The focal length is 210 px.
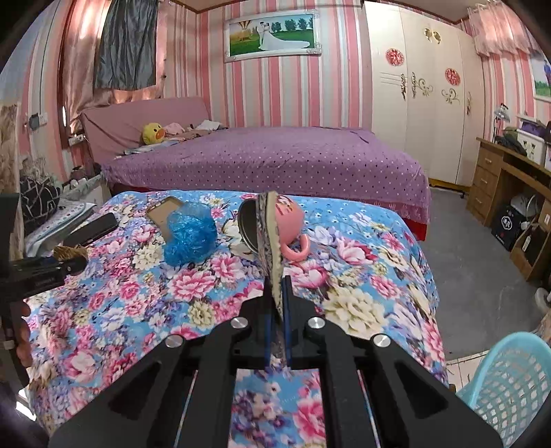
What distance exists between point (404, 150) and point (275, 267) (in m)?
2.439

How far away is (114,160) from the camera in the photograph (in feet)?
4.067

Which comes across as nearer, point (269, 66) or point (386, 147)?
point (386, 147)

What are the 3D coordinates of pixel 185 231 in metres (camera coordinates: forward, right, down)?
(0.262, -0.120, 0.007)

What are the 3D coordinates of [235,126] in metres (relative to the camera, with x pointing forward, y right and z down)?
(2.810, -0.591, -1.446)

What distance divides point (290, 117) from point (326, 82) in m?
0.705

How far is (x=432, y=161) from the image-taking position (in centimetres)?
185.9

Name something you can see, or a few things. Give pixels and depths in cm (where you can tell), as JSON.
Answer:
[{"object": "wrapper", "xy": [272, 241], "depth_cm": 10.0}, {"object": "flowered cloth", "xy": [362, 293], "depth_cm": 20.8}, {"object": "light blue basket", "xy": [510, 386]}, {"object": "blue bag", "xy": [190, 234], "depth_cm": 26.2}, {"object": "pink cup", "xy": [287, 221], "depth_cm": 27.0}]

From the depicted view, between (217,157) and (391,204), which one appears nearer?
(391,204)

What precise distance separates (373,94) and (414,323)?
2.282m

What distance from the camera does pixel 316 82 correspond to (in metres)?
2.274

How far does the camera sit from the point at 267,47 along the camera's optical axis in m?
2.105

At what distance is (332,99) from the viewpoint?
7.709 ft

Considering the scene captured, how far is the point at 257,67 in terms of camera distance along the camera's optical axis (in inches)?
90.28

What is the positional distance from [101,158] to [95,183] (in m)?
0.308

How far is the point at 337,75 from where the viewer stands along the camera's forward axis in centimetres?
215.8

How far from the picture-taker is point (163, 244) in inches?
12.57

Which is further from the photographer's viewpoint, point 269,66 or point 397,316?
point 269,66
